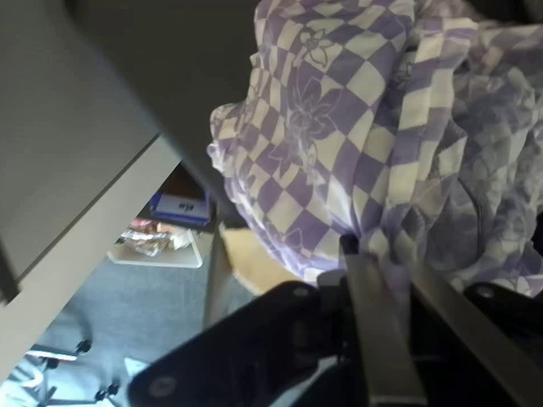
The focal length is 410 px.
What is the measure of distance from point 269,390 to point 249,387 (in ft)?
0.05

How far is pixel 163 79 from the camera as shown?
1.252 feet

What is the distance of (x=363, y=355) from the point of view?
0.09 meters

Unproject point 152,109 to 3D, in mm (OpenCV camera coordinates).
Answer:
(-114, -90, 405)

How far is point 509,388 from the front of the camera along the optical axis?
74 millimetres

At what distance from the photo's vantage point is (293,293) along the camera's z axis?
0.375 ft

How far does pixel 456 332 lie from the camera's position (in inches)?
3.68

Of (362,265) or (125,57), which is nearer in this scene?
(362,265)

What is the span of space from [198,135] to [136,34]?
0.10 m

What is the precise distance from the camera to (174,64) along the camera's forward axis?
36.9cm

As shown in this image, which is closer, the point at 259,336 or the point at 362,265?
the point at 259,336

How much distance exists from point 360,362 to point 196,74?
326mm

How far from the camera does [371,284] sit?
0.372 feet

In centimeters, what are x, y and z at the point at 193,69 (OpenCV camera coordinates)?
(-6.7, -11.7, 36.5)

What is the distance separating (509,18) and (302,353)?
9.83 inches

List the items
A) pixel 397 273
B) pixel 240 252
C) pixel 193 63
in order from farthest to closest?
pixel 240 252 > pixel 193 63 > pixel 397 273

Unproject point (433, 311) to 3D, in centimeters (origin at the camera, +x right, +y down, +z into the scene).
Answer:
(4.1, 2.8, 10.4)

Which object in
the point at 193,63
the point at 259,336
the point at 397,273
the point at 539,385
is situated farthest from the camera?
the point at 193,63

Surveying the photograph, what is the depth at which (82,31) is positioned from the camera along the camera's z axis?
1.240 feet

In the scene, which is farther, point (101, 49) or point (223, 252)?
point (223, 252)

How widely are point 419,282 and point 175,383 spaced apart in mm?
74

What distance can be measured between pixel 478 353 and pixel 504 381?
0.01 metres

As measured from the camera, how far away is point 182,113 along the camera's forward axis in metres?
0.40
